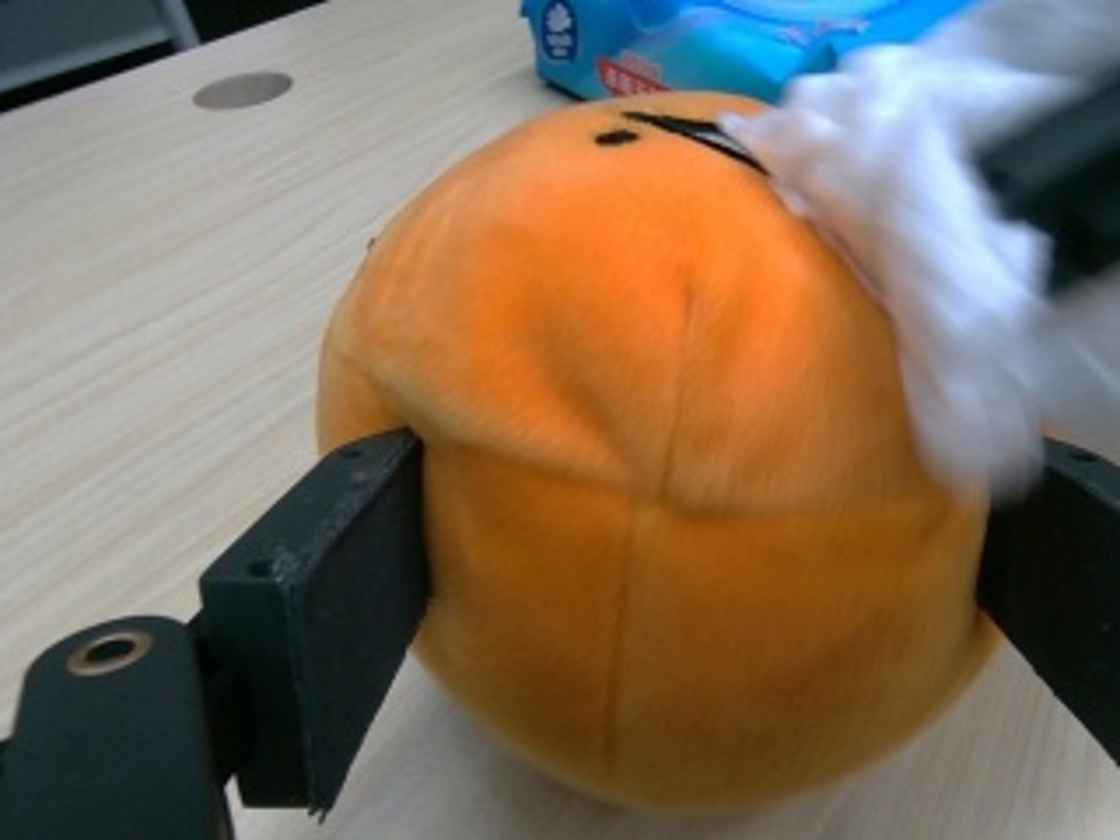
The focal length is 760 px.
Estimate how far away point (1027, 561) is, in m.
0.086
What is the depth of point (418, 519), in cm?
8.6
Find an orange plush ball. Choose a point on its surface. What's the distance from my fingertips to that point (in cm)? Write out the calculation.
Where the fingertips would meet: at (701, 470), depth: about 11.4 cm
Orange plush ball: at (705, 628), depth: about 7.7 cm
Ahead = object depth - fingertip depth = 7.7 - 11.4 = -3.7 cm
Right of the fingertips: about -0.3 cm
Down from the fingertips: about 1.4 cm
Total distance = sqrt(ahead^2 + right^2 + down^2) = sqrt((-3.7)^2 + (-0.3)^2 + 1.4^2) = 4.0 cm
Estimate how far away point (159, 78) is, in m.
0.412
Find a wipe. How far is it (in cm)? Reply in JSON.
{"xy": [967, 341], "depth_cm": 8.1}
